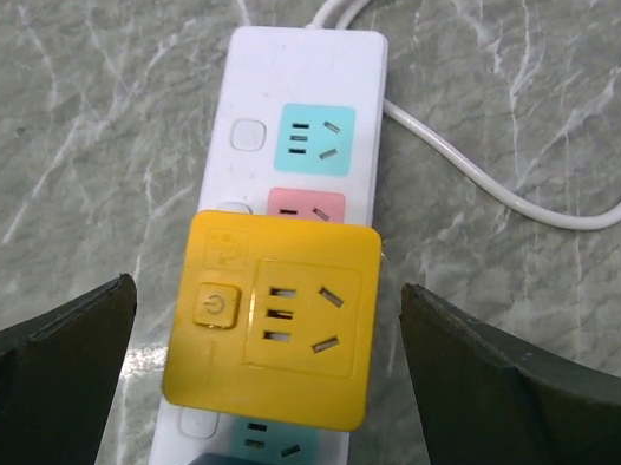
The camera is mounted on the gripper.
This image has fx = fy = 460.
Judging by depth from the camera, is the power strip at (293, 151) farther or closer than the yellow cube adapter?
=> farther
Is the power strip sitting more than 0.03 m off the gripper's centerline?
=> No.
If you start at the power strip and move toward the yellow cube adapter in the picture, do you go down or up?
=> down
